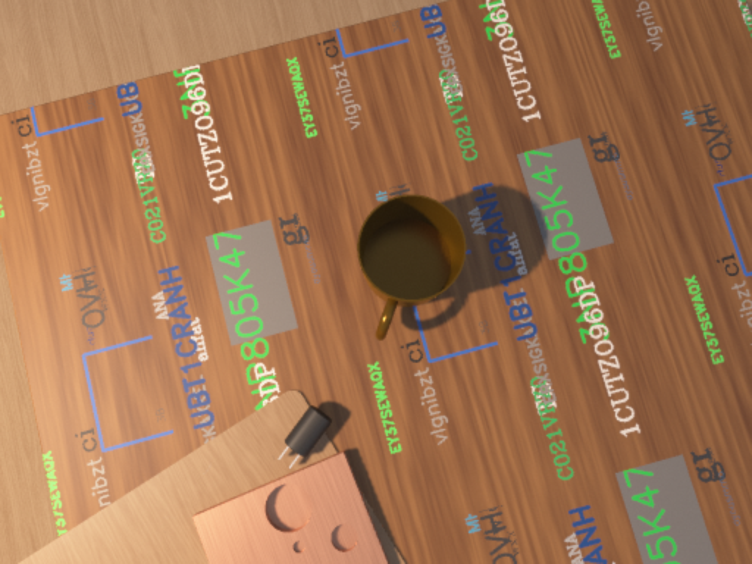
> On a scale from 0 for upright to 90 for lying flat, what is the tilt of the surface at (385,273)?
~90 degrees.
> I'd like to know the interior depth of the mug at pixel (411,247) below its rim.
~3.0 inches.
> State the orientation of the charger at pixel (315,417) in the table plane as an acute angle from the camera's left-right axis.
~53 degrees.
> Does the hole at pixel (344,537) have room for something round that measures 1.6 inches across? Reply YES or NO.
NO.
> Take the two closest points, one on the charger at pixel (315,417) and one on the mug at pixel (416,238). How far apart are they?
~3.5 inches.
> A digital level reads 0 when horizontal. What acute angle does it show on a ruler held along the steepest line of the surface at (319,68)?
~0 degrees.
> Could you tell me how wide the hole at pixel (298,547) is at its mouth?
~0.4 inches.
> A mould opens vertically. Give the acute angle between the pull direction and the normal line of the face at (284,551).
~0 degrees.
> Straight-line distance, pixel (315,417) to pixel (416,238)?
~7.7 inches.
